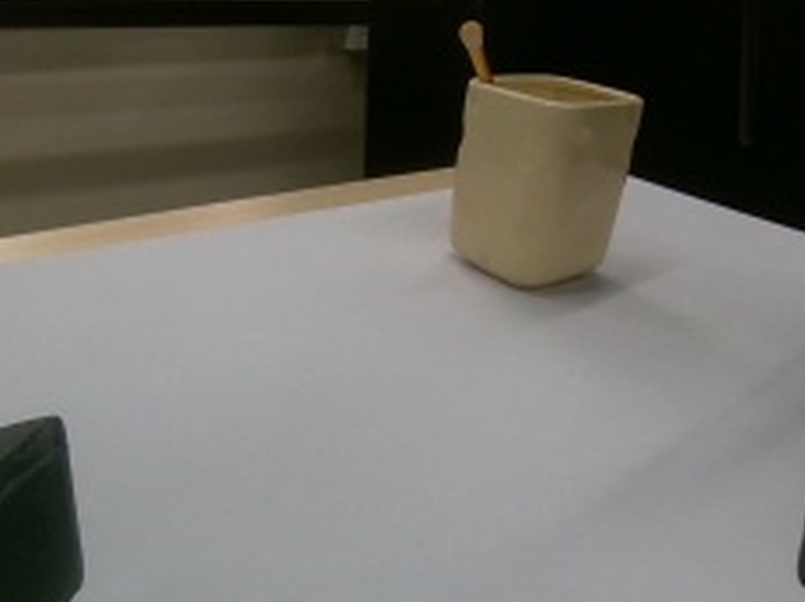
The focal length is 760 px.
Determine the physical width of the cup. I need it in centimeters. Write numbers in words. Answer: Ten centimetres.
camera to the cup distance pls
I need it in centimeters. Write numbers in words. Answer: Forty-two centimetres.
